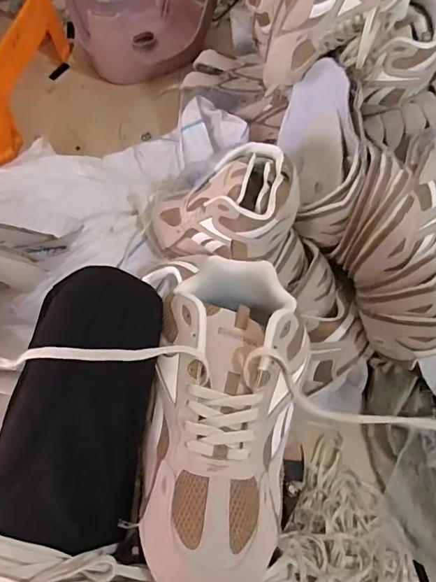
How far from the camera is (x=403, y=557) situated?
66.8 cm

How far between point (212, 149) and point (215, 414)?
664mm

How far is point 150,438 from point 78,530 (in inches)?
3.34

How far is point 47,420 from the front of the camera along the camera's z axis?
0.318 meters

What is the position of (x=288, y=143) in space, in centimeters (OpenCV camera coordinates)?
(12.1, -25.5, 78.6)

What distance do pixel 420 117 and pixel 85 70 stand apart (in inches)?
28.56

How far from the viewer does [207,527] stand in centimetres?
30.0

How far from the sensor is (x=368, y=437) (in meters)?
0.736

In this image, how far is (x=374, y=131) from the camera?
2.525 ft

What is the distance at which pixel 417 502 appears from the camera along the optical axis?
2.229 feet

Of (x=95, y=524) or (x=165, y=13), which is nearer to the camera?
(x=95, y=524)

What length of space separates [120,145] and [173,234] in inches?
12.19

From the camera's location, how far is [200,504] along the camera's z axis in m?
0.308

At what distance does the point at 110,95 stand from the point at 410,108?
61.6 centimetres

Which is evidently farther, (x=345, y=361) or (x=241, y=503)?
(x=345, y=361)

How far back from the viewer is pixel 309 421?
736 mm

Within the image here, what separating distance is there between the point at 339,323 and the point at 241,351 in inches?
14.43

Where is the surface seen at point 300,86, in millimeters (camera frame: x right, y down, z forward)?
(136, -340, 758)

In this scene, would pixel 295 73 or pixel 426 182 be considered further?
pixel 295 73

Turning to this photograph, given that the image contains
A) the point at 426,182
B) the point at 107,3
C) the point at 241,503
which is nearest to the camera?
the point at 241,503

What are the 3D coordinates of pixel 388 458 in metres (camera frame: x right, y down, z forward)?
(0.270, 0.268, 0.716)

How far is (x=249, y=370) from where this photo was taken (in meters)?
0.355

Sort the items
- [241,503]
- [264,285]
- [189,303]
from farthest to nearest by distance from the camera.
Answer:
[264,285] → [189,303] → [241,503]
